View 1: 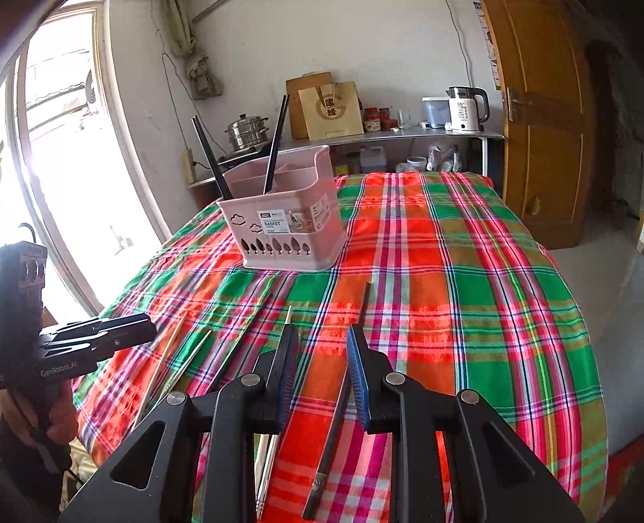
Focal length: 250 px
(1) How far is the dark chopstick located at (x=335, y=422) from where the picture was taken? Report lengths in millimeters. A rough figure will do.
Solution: The dark chopstick located at (x=335, y=422) sits about 161 millimetres away.
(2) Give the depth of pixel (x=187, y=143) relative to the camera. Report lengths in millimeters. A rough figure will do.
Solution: The camera is 1316 millimetres from pixel (x=187, y=143).
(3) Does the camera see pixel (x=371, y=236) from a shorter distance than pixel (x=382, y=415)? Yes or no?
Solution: No.
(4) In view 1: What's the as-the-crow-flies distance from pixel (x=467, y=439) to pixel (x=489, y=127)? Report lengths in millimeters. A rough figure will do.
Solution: Just about 1726 millimetres.
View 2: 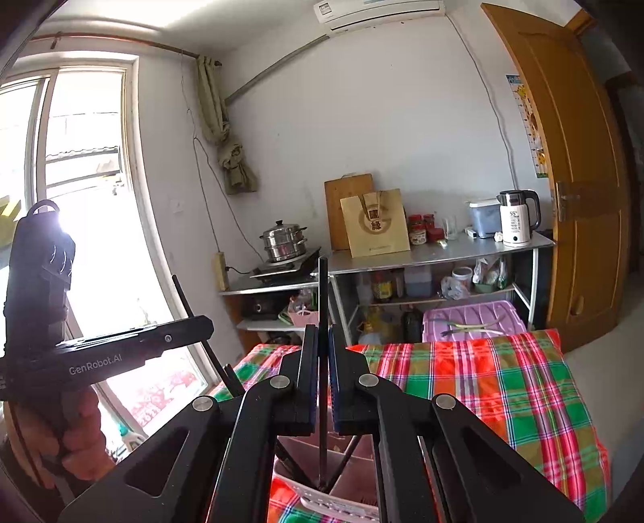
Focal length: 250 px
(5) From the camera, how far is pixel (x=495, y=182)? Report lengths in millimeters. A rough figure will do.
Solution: About 1116 millimetres from the camera.
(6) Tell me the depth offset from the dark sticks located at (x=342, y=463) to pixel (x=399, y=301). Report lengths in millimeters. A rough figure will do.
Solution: Pixel (x=399, y=301) is farther by 1223 millimetres.
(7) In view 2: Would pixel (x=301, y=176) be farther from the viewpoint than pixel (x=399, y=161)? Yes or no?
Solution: Yes.
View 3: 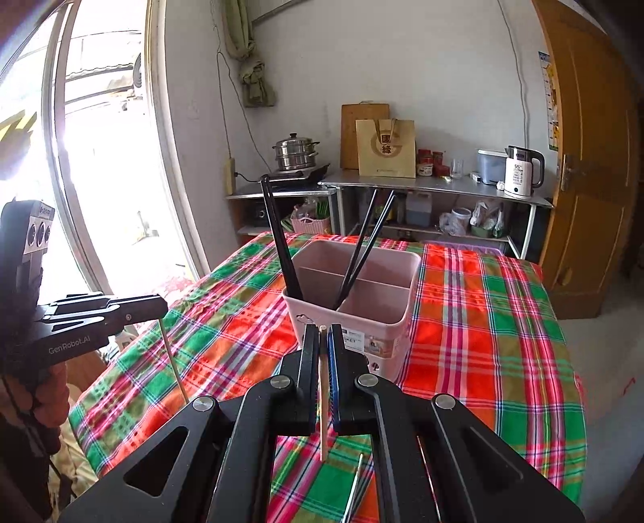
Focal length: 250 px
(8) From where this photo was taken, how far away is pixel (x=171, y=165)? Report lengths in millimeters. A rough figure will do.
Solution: Roughly 1126 millimetres.
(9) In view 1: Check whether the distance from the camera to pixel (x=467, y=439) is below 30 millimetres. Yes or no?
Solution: No.
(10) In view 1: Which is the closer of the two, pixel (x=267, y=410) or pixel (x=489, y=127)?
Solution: Pixel (x=267, y=410), I think.
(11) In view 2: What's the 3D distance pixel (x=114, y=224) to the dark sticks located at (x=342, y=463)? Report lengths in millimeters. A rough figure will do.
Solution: I get 2291 millimetres.
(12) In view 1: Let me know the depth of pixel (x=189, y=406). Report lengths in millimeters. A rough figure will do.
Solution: It's about 63 millimetres away.
